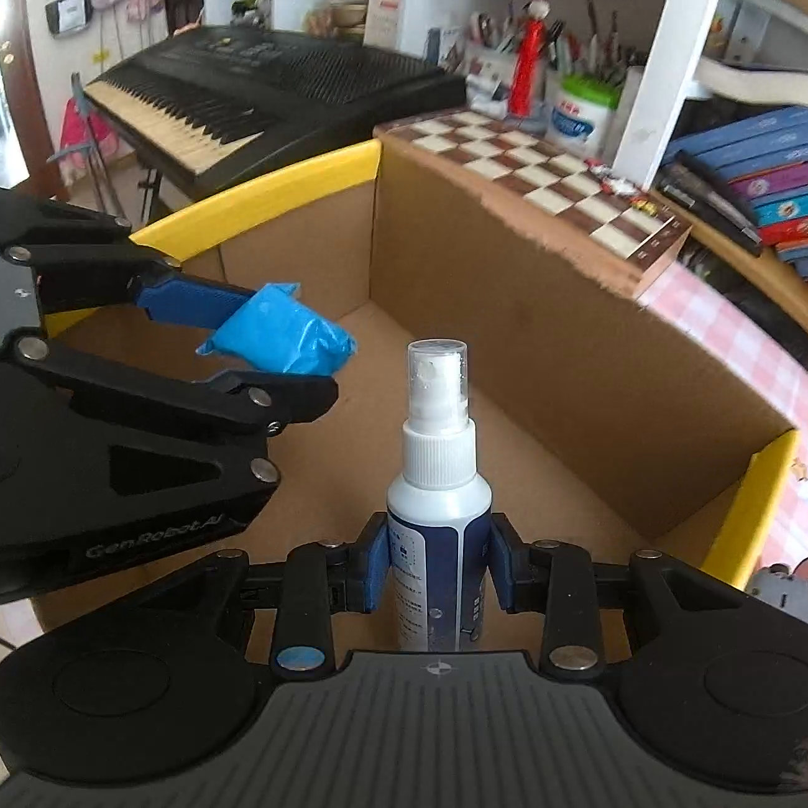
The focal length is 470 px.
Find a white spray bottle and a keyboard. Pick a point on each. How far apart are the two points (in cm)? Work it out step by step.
White spray bottle: pixel (438, 500), depth ~ 11.8 cm
Keyboard: pixel (217, 107), depth ~ 46.6 cm
Gap in the image plane ~ 51.4 cm
Depth gap = 46.6 - 11.8 = 34.8 cm
Straight-line distance = sqrt(gap in the image plane**2 + depth gap**2) = sqrt(51.4**2 + 34.8**2) = 62.1 cm
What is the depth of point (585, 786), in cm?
3.4
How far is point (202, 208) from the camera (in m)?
0.163
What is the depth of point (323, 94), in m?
0.442
